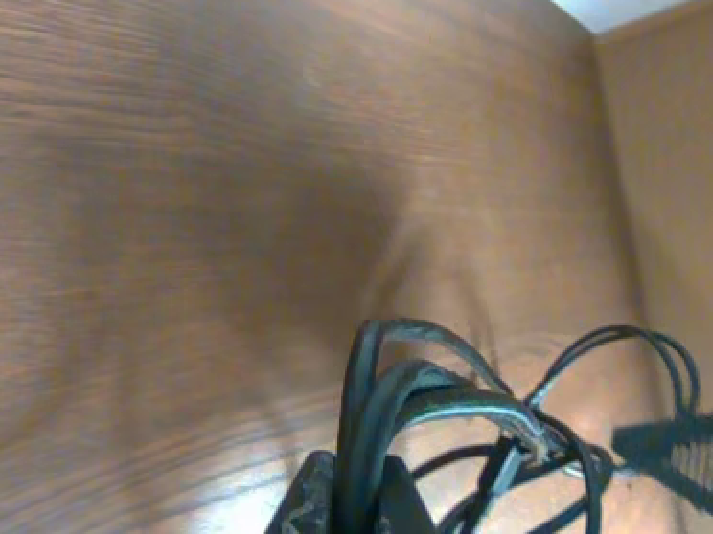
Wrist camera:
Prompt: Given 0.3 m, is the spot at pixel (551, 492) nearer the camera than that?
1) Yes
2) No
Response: 2

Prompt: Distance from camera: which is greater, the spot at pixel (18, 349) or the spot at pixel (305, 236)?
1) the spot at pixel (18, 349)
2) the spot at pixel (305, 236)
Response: 2

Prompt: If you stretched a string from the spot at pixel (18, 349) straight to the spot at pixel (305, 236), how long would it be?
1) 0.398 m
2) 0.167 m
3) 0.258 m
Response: 2

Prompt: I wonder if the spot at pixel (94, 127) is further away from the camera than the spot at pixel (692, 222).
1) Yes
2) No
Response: 2

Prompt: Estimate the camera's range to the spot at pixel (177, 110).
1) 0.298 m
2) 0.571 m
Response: 1

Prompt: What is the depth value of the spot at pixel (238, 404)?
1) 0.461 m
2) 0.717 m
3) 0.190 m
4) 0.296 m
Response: 4

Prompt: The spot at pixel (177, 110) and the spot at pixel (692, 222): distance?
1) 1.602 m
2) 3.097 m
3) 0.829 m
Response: 3

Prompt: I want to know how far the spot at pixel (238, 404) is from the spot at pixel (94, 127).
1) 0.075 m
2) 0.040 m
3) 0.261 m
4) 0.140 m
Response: 4

